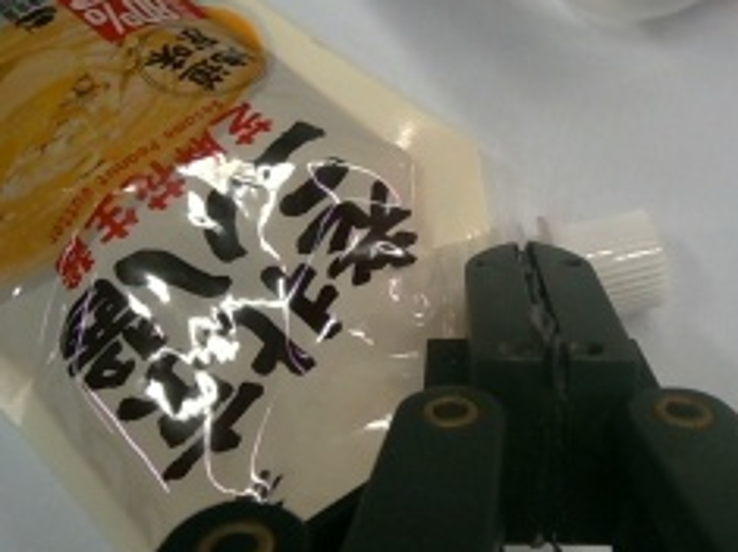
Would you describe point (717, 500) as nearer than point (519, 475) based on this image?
Yes

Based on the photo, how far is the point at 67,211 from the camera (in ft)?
0.408

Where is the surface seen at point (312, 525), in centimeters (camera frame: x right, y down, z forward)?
(-0.5, 2.3, 6.4)

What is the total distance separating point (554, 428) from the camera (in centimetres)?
7.5

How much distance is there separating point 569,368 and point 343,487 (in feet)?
0.109

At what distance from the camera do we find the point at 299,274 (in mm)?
116

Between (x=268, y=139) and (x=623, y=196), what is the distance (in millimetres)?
68

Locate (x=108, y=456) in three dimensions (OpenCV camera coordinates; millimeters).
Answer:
(-40, 28, 113)

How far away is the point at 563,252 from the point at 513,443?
1.31 inches

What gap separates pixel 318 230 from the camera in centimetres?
11.8

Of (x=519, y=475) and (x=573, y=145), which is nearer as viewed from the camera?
(x=519, y=475)

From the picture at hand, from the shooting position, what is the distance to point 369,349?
10.2 centimetres

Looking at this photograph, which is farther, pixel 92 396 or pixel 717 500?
pixel 92 396

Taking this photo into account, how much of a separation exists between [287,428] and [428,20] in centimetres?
9.6

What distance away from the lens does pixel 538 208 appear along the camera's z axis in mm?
130

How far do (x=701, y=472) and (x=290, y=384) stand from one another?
0.219ft

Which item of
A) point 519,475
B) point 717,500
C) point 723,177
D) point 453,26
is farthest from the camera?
point 453,26

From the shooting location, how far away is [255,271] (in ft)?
0.381

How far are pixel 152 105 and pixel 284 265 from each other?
4.1 centimetres

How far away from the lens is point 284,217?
0.119m

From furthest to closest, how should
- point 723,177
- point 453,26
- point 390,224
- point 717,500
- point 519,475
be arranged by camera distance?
point 453,26
point 723,177
point 390,224
point 519,475
point 717,500

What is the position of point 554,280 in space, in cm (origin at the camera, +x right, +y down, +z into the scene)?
(2.5, 0.1, 8.9)

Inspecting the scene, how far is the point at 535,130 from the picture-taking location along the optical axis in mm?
137
